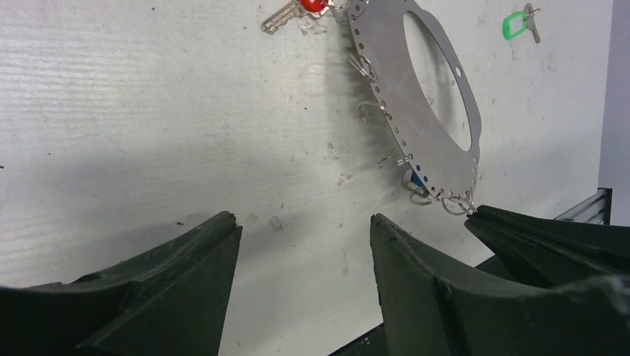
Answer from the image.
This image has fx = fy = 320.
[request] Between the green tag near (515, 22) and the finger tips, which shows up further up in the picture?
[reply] The green tag near (515, 22) is further up in the picture.
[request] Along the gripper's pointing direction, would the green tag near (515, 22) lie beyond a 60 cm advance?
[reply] No.
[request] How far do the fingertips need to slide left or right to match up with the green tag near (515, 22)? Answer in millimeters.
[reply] Should be 220 mm right.
